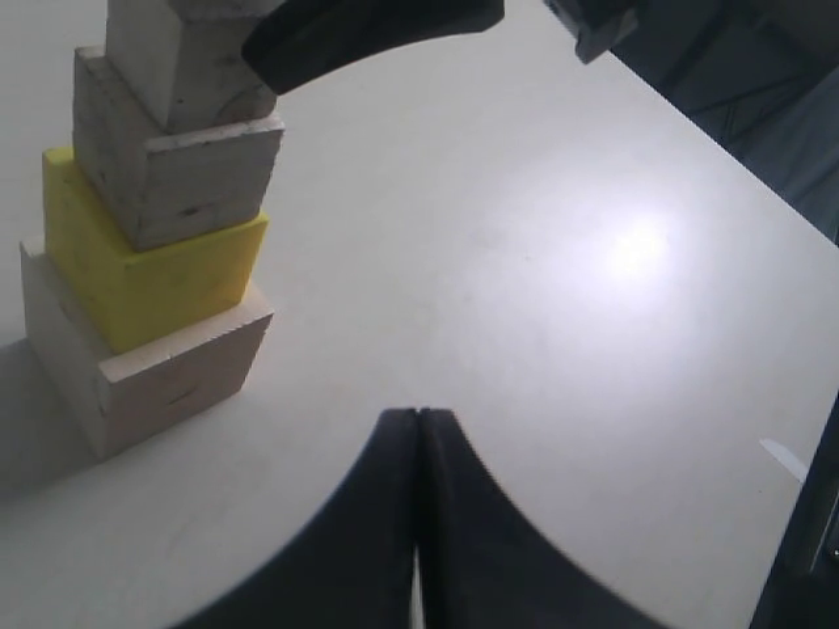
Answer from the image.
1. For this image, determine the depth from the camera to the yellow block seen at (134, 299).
approx. 24.3 cm
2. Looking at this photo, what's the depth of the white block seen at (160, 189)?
approx. 20.8 cm
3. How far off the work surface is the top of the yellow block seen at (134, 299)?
approx. 14.2 cm
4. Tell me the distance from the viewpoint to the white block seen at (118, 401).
approx. 27.4 cm
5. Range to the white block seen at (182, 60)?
approx. 18.3 cm
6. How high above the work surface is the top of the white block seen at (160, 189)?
approx. 19.2 cm
